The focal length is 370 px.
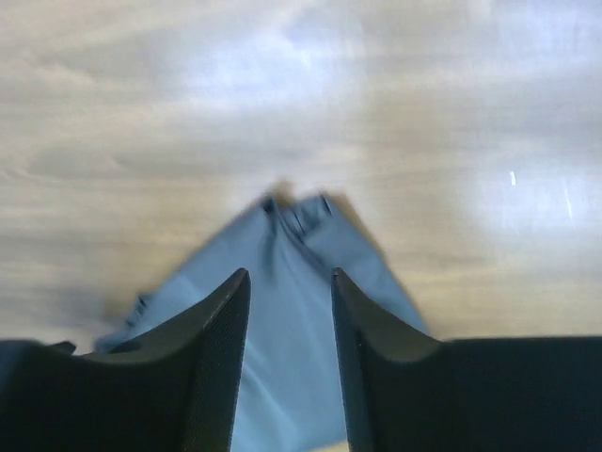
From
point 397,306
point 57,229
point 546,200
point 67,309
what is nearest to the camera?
point 546,200

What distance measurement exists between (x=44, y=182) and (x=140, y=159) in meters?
0.103

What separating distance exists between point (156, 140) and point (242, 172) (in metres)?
0.068

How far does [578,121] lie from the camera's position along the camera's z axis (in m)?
0.192

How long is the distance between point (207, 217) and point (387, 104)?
15.2cm

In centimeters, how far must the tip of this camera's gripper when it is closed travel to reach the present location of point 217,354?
5.9

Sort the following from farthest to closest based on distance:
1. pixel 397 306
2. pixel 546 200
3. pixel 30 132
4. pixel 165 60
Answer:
pixel 30 132 > pixel 397 306 > pixel 165 60 > pixel 546 200

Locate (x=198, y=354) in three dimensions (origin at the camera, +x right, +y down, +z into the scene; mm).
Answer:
(-22, 27, 78)

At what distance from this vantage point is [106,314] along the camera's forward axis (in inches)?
14.08

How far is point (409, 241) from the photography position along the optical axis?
24.5 cm

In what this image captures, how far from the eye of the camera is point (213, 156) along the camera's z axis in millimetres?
256

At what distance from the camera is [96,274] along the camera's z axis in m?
0.337

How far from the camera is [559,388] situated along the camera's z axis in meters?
0.031

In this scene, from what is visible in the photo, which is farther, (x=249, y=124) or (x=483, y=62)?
(x=249, y=124)

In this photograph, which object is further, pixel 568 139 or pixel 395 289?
pixel 395 289

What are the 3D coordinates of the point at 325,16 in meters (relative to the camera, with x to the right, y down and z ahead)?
(0.012, -0.117, 0.202)

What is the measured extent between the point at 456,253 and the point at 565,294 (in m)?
0.072

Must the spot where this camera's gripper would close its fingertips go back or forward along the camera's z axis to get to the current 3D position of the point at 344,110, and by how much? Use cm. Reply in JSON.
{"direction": "forward", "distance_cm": 7.1}

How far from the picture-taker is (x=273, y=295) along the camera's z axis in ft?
0.958

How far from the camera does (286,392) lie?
0.315 m

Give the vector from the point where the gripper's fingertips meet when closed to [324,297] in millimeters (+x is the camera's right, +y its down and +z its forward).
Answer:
(22, 32, 131)

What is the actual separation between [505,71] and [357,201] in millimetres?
109

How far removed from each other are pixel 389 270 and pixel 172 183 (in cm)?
17.1

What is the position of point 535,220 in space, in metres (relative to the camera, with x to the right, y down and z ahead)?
(0.138, -0.004, 0.218)

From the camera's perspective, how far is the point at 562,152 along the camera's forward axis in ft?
0.654

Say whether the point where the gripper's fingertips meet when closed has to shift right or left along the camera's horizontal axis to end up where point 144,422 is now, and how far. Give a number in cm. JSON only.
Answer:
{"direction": "left", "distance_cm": 1.9}

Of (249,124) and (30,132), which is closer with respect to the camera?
(249,124)
